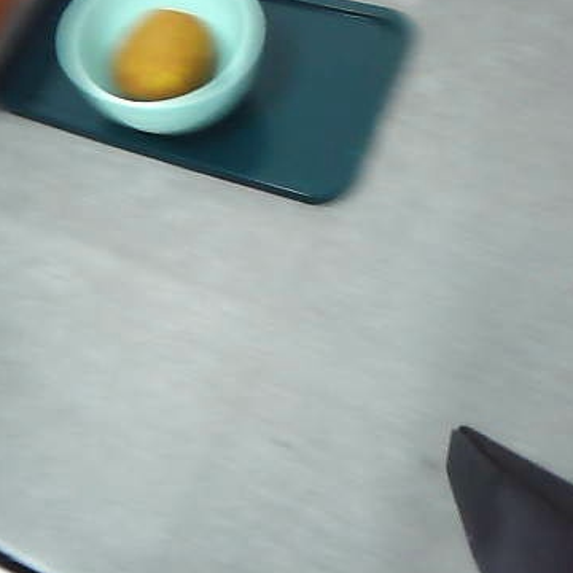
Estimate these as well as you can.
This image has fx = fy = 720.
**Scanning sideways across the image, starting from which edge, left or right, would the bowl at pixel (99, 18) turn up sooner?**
left

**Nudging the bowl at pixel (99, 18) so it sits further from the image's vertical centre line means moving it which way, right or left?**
left

